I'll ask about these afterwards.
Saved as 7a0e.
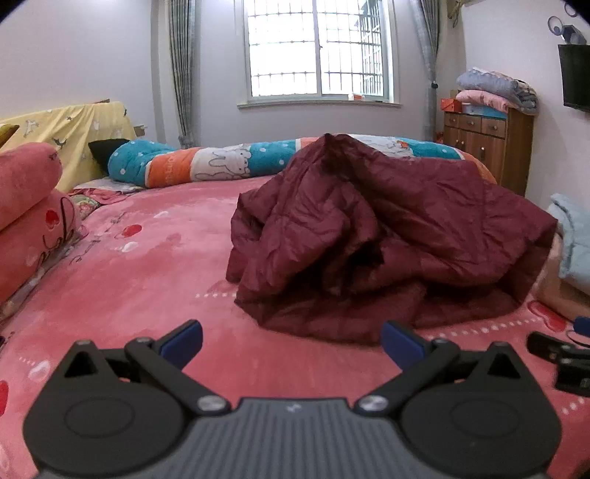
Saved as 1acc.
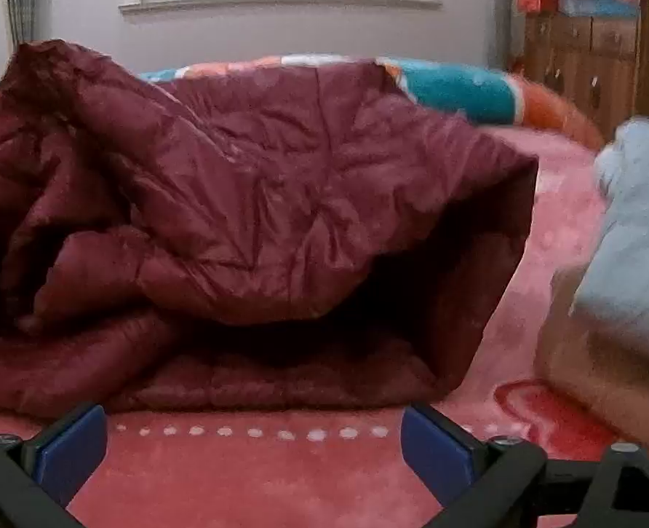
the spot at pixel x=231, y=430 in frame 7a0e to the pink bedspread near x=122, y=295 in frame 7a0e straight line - 472 millimeters
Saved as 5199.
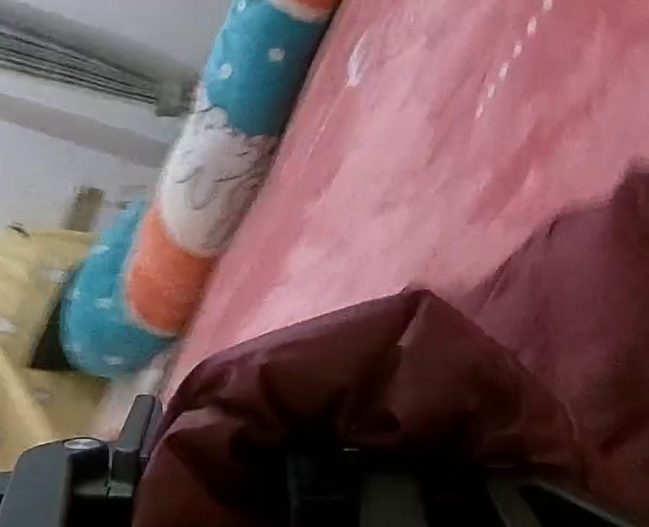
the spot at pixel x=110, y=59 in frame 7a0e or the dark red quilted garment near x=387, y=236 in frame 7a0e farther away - the spot at pixel x=110, y=59 in frame 7a0e
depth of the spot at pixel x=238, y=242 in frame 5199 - 964 millimeters
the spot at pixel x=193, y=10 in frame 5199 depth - 2122 millimeters
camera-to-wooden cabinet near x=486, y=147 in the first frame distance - 1405 millimeters
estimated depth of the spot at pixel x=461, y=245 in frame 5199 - 377 millimeters
